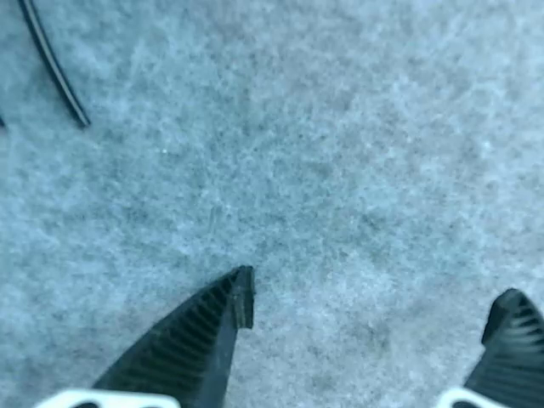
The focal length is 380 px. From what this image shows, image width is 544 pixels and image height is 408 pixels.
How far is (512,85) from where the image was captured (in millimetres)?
111

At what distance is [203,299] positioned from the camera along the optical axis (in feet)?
0.33

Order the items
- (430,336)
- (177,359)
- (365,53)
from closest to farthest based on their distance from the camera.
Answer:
1. (177,359)
2. (365,53)
3. (430,336)

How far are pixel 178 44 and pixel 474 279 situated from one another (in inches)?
4.48

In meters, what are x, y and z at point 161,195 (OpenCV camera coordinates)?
(-0.035, -0.002, 0.112)

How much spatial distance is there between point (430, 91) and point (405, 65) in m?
0.01

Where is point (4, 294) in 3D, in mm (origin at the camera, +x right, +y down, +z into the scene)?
(-83, 27, 115)

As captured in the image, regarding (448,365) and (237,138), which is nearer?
(237,138)

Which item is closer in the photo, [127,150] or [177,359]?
[177,359]

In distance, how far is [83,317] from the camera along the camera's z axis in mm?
118

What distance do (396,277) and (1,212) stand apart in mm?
119

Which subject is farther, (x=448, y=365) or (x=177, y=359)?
(x=448, y=365)

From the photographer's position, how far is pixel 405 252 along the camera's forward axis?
120mm

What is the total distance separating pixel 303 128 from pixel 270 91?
0.01m

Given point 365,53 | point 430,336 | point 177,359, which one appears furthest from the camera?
point 430,336

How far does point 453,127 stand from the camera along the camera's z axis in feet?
0.37

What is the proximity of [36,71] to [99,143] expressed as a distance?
2.4cm

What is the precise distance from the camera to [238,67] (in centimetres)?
10.5

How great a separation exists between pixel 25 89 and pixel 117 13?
0.107ft

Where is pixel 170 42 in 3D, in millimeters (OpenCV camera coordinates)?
(-30, -43, 103)

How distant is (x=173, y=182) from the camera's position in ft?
0.36

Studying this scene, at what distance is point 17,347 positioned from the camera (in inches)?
4.68

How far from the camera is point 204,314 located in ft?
0.31
